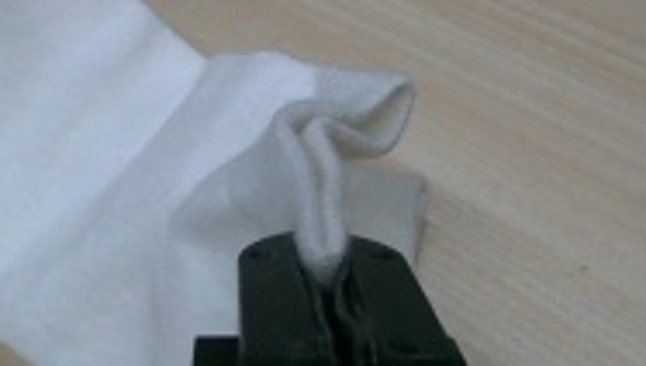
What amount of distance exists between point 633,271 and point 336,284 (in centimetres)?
10.1

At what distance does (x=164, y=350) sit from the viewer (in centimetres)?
12.9

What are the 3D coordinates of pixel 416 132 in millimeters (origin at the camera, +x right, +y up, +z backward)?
(23, 12, -197)

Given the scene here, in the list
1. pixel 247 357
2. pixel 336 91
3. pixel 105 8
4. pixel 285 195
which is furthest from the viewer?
pixel 105 8

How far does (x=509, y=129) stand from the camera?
0.195m

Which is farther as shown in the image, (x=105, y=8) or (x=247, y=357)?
(x=105, y=8)

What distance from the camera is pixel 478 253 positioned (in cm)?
17.5

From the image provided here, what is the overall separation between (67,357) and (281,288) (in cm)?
7.4

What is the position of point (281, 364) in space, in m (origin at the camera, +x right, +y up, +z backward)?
(-0.004, -0.018, -0.074)

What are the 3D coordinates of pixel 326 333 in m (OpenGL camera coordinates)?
(0.000, -0.016, -0.080)

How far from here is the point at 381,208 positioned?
174mm

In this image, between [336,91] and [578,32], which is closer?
[336,91]

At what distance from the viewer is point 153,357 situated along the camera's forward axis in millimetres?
133

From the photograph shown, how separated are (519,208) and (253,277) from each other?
106mm

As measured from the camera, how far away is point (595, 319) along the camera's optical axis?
16.4 cm

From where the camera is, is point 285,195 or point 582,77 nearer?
point 285,195

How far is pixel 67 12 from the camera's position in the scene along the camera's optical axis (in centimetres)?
17.6

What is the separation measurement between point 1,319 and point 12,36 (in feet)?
0.218

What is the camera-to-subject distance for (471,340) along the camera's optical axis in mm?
163

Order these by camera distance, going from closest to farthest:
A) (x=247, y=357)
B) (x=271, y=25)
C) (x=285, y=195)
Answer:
(x=247, y=357) < (x=285, y=195) < (x=271, y=25)

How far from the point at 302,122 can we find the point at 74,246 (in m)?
0.070

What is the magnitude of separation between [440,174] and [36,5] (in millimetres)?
105

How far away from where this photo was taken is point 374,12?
22.3 centimetres
